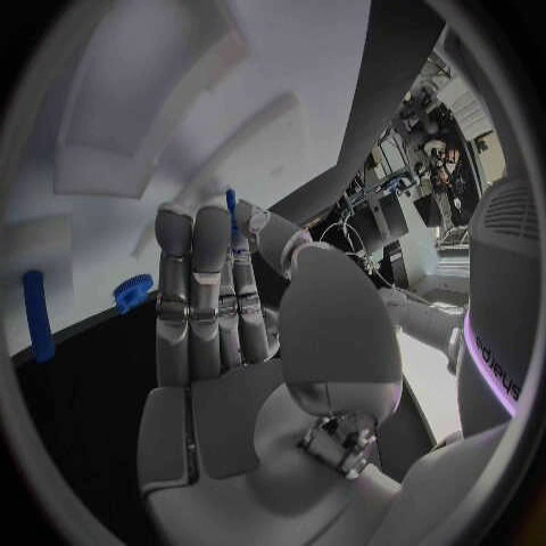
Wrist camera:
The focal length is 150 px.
Is pixel (296, 130) nearer to the point the photo was taken from than pixel (203, 139)? (Y/N)
N.
Is it the case that pixel (327, 135) is closer to the camera than pixel (251, 196)? (Y/N)
Y.
Check which of pixel (267, 145) and pixel (149, 269) is farther from the camera.
Pixel (149, 269).
Determine whether pixel (403, 305) is positioned at a distance of less than 0.23 m from the camera. (Y/N)
N.
How far is pixel (251, 196) from pixel (149, 269)? Use m. Round it.
0.16 m.
How far would I have to move to get from pixel (296, 130) to pixel (403, 305) in a straight line? Use m. Round it.
0.48 m.
